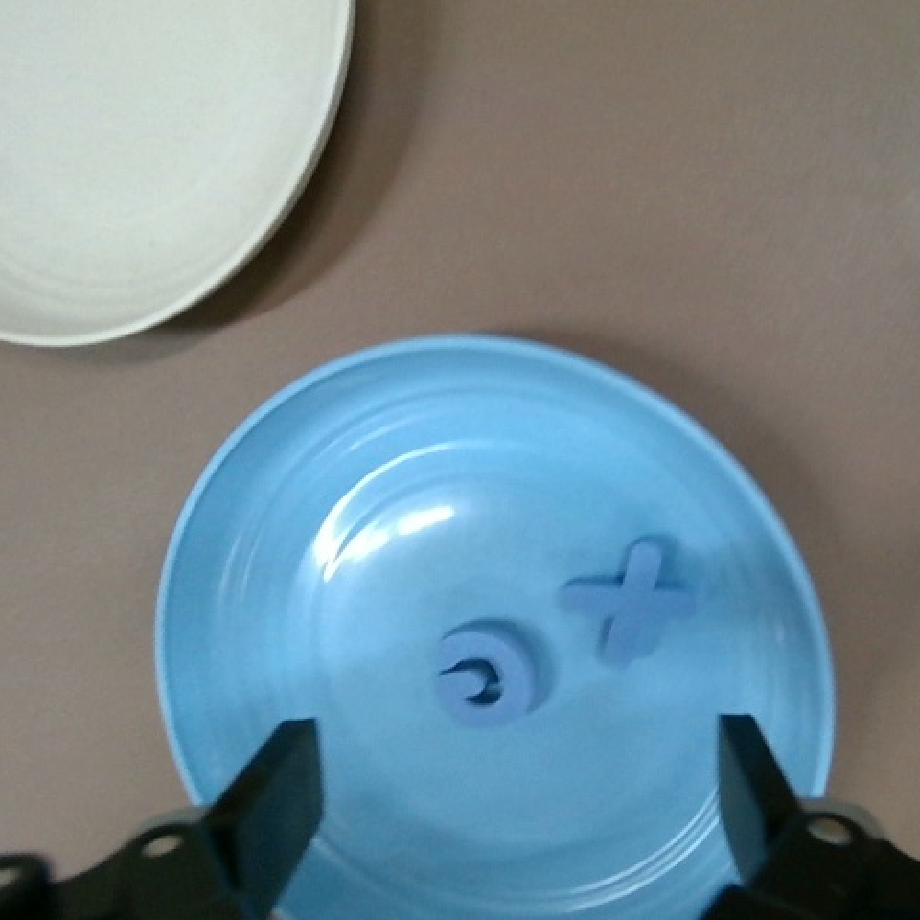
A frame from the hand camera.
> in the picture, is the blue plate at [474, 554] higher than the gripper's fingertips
Yes.
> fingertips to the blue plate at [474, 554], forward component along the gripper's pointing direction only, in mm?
Approximately 65 mm.
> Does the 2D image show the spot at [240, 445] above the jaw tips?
Yes.
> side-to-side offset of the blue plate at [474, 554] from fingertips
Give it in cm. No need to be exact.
2 cm to the left or so.
